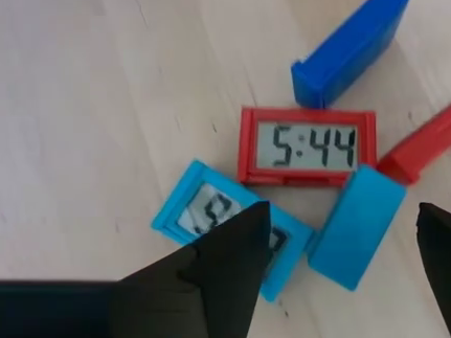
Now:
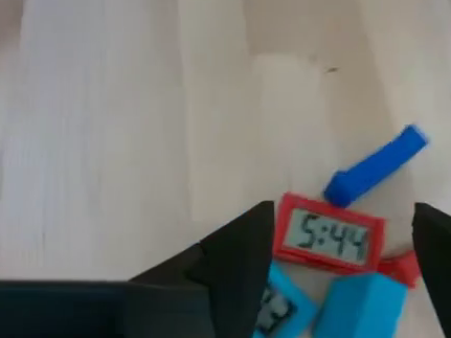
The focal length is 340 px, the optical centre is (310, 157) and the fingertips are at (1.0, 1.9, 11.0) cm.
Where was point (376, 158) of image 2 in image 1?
[345, 31]
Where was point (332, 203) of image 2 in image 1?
[304, 106]
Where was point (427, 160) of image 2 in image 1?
[419, 24]
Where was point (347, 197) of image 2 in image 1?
[321, 94]
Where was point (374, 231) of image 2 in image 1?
[362, 129]
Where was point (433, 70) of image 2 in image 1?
out of view
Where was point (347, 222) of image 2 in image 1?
[328, 125]
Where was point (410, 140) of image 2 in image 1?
out of view
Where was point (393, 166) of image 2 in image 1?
[370, 38]
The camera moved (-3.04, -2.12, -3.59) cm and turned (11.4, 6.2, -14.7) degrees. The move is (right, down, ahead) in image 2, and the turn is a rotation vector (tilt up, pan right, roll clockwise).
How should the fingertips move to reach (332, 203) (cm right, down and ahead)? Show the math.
Match in image 1: (304, 106)
Lens distortion: small
With the camera's turn undone = (304, 106) rotated by (-11.4, -6.2, 14.7) degrees = (272, 169)
Disparity in x = 272 - 332 = -60 px
Pixels from centre = 272 - 310 = -38 px
Depth = (focal length * move right - pixels from centre * move ahead) / disparity = (340 * (-3.04) - (-38) * (-3.59)) / (-60) = (-1033.6 - 136.42) / (-60) = -1170.02 / (-60) = 19.5 cm
Right of the camera = (x - centre x) * depth / focal length = (332 - 310) * 19.5 / 340 = 1.3 cm
Down from the camera = (y - centre y) * depth / focal length = (203 - 157) * 19.5 / 340 = 2.6 cm
From the fingertips = (right, down, depth) - fingertips = (1.3, 2.6, 19.5) - (1.0, 1.9, 11.0) = (0.3, 0.7, 8.5) cm
Between the fingers? no
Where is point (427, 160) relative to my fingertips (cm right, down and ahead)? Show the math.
Match in image 1: (419, 24)
Lens distortion: small
With the camera's turn undone = (419, 24) rotated by (-11.4, -6.2, 14.7) degrees = (395, 124)
Disparity in y = 124 - 160 = -36 px
Pixels from centre = 124 - 157 = -33 px
Depth = (focal length * move down - pixels from centre * move ahead) / disparity = (340 * (-2.12) - (-33) * (-3.59)) / (-36) = (-720.8 - 118.47) / (-36) = -839.27 / (-36) = 23.3 cm
Right of the camera = (x - centre x) * depth / focal length = (427 - 310) * 23.3 / 340 = 8.0 cm
Down from the camera = (y - centre y) * depth / focal length = (160 - 157) * 23.3 / 340 = 0.2 cm
From the fingertips = (right, down, depth) - fingertips = (8.0, 0.2, 23.3) - (1.0, 1.9, 11.0) = (7.0, -1.7, 12.3) cm
Between the fingers? no
